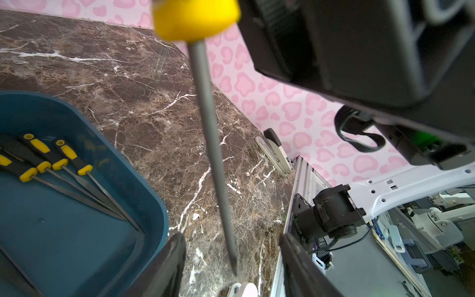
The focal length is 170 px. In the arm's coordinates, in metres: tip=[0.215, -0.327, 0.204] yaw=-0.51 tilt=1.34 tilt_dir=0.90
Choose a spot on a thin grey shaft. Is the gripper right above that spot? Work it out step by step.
Thin grey shaft: pixel (104, 191)
Going straight down, the gripper lands at: (232, 241)
Offset right in the picture: about -0.095 m
Offset up in the picture: about 0.099 m
Picture right, in the arm's axes = (cos(yaw), sin(yaw)) = (cos(-0.51), sin(-0.51)) = (0.873, -0.488)
Picture up, in the arm's axes = (-sin(yaw), cos(yaw)) = (0.488, 0.873)
Move = offset right * picture right + offset up * picture up = -0.095 * (0.873, -0.488) + 0.099 * (0.488, 0.873) = (-0.035, 0.133) m
New position = tip + move = (0.215, -0.327) + (-0.035, 0.133) = (0.180, -0.194) m
Length of the move = sqrt((-0.035)^2 + 0.133^2) = 0.138 m
Lined up (within 0.02 m)? 0.138 >= 0.02, so no
